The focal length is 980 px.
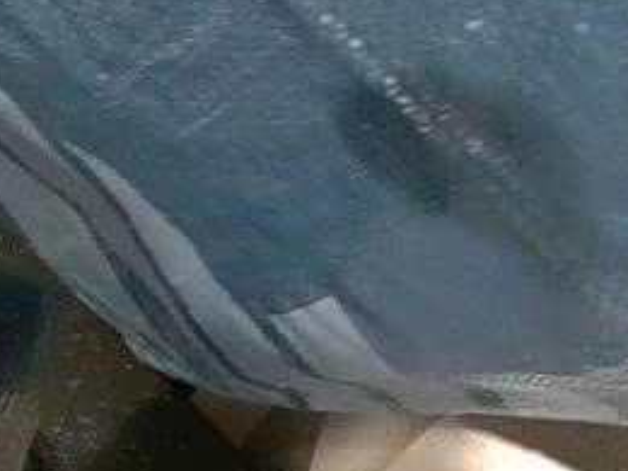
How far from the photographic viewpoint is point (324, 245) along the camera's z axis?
0.703 ft

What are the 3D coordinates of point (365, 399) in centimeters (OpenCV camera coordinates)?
(1.5, 4.9, 29.1)

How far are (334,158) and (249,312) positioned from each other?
0.10 meters

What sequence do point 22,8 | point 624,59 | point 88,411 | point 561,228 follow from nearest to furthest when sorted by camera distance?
point 624,59 → point 561,228 → point 22,8 → point 88,411

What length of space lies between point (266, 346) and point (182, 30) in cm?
12.7

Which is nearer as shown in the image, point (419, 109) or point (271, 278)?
point (419, 109)

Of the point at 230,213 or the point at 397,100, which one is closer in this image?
the point at 397,100

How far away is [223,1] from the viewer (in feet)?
0.55

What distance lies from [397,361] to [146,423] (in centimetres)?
39.6

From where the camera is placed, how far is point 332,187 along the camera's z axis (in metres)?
0.19

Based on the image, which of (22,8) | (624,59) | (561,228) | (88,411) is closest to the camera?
(624,59)

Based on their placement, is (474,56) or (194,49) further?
(194,49)

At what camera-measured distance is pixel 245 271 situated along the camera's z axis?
248 millimetres

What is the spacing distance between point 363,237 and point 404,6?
0.07m

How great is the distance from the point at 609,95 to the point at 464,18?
23mm

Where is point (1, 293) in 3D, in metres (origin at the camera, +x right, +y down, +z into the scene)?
(-0.028, 0.005, 0.086)

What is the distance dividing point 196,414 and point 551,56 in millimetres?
514

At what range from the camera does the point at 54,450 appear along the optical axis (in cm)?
60.6

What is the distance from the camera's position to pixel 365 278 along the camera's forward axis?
0.22 m

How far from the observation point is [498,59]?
14.6 cm

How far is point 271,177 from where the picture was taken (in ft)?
0.66

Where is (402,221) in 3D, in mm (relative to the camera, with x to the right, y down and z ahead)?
(17, -3, 190)

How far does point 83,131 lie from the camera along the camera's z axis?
24.0 cm
